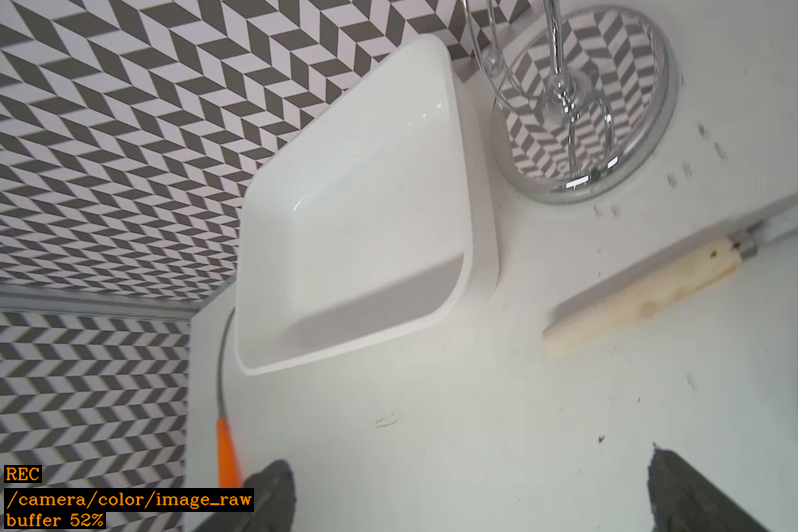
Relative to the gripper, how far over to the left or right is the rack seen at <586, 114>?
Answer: 3.9 inches right
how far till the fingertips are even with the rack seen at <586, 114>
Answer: 8.8 inches
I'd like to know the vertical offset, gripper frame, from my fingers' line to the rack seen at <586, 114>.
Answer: 2.6 inches up
